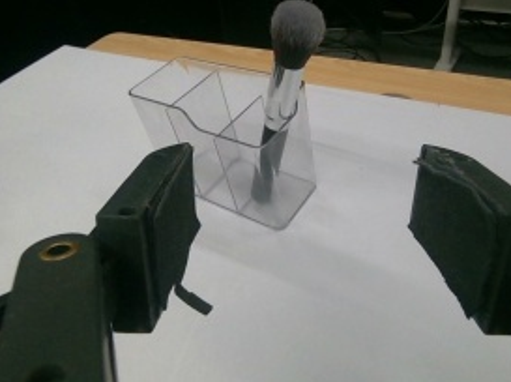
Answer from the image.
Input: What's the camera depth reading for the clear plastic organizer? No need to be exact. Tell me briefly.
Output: About 338 mm.
